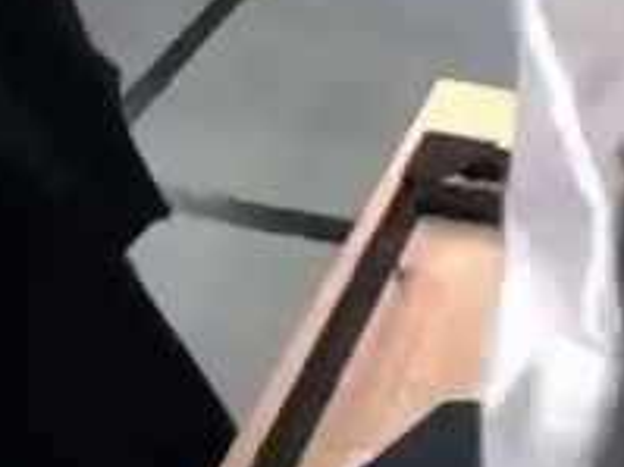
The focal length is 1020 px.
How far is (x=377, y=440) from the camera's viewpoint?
24.43 inches

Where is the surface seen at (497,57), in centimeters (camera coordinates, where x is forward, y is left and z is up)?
(232.8, -42.8, 40.6)

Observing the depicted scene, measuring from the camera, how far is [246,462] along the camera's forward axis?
0.609 m

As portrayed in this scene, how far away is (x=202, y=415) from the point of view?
62.0 centimetres

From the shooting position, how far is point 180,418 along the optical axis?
0.597m

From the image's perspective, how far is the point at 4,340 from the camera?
47.9 centimetres

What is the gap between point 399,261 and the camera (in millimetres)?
738

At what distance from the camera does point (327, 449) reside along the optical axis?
0.620 m

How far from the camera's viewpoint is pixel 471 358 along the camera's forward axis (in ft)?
2.156

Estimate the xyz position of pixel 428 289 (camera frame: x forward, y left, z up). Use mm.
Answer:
(712, -82, -39)

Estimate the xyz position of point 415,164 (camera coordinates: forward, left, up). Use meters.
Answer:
(0.796, -0.082, 0.054)

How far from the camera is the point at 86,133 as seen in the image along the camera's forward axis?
0.494m
